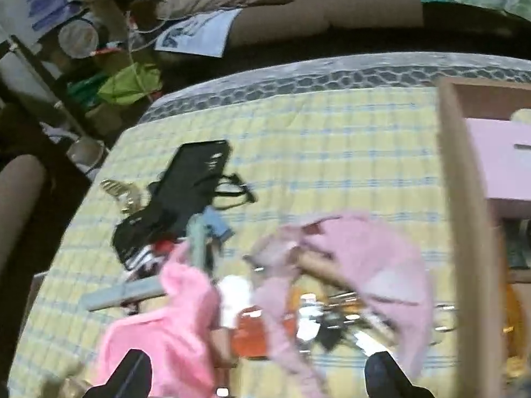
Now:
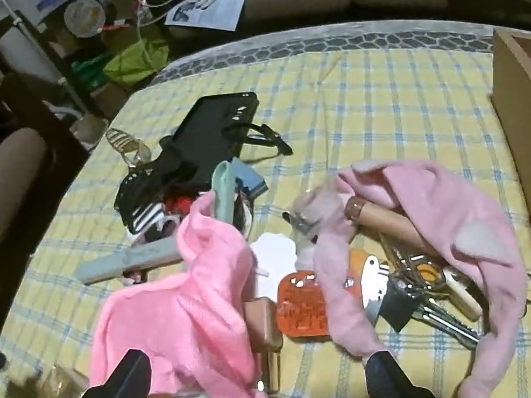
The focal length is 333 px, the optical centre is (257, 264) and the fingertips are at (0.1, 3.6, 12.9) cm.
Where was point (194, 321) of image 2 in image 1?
[168, 346]
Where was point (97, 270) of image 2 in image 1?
[98, 300]
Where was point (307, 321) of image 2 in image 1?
[255, 345]
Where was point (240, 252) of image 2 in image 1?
[205, 294]
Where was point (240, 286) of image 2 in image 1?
[206, 319]
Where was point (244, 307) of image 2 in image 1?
[209, 334]
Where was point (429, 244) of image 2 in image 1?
[351, 287]
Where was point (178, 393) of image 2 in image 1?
[161, 397]
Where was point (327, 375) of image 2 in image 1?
[273, 385]
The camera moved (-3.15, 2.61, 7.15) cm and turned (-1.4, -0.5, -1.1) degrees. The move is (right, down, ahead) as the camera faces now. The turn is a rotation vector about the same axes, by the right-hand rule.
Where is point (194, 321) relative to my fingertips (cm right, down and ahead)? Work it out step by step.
Match in image 1: (168, 346)
Lens distortion: too large to triangulate
Depth ≈ 19.6 cm
Right of the camera = (x − centre x) × depth ÷ focal length = (194 − 257) × 19.6 ÷ 333 = -3.7 cm
Down from the camera = (y − centre y) × depth ÷ focal length = (321 − 264) × 19.6 ÷ 333 = 3.4 cm
Offset = (right, down, depth) − fingertips = (-3.7, 3.4, 19.6) − (0.1, 3.6, 12.9) = (-3.8, -0.2, 6.7) cm
Would closing now pinch that exact spot? no
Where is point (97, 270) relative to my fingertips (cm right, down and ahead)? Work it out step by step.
Match in image 1: (98, 300)
Lens distortion: too large to triangulate
Depth ≈ 32.1 cm
Right of the camera ≈ -16.8 cm
Down from the camera ≈ 0.7 cm
Offset = (right, down, depth) − fingertips = (-16.8, 0.7, 32.1) − (0.1, 3.6, 12.9) = (-16.9, -2.9, 19.2) cm
Would closing now pinch that exact spot? no
